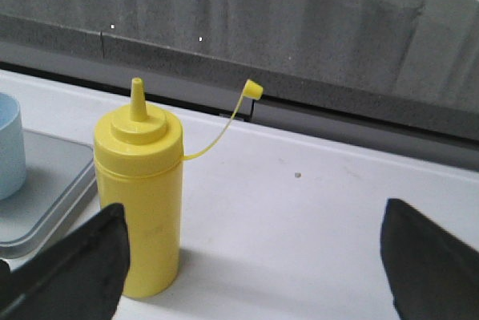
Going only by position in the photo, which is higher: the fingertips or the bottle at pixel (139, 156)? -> The bottle at pixel (139, 156).
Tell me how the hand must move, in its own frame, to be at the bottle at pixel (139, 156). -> 0.079 m left / 0.042 m down / 0.138 m forward.
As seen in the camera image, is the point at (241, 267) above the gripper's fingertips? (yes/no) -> No.
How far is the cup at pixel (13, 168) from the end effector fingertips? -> Around 0.324 m.
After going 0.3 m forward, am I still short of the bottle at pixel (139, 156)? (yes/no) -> No.
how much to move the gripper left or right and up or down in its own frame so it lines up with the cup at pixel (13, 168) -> 0.220 m left / 0.091 m down.
